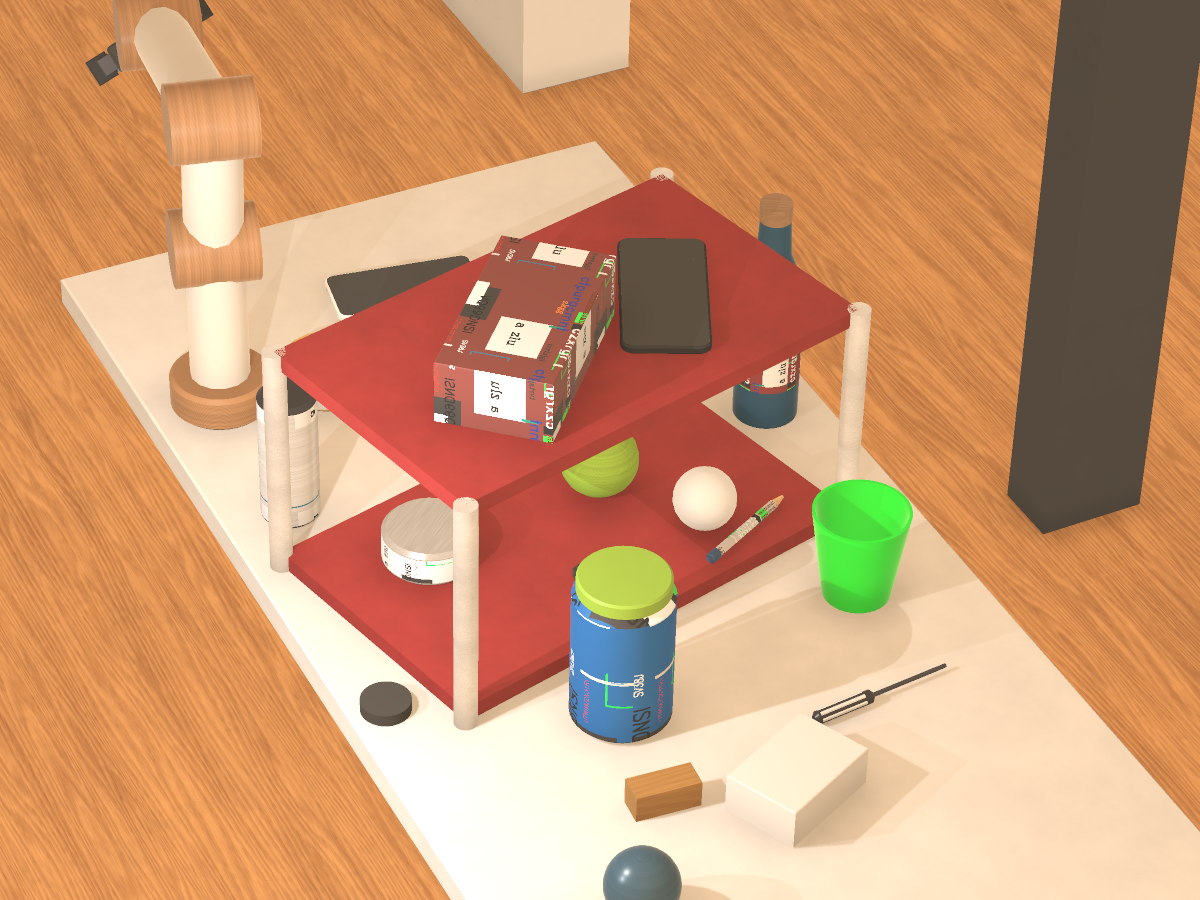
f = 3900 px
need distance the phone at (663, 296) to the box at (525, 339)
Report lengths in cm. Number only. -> 19
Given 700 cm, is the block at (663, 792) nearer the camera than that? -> yes
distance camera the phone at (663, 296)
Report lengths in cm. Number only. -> 333
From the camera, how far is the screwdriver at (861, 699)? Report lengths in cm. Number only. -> 327
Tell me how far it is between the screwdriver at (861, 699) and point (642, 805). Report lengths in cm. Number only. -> 23
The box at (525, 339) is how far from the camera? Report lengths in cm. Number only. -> 319
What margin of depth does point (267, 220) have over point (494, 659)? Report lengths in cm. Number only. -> 207
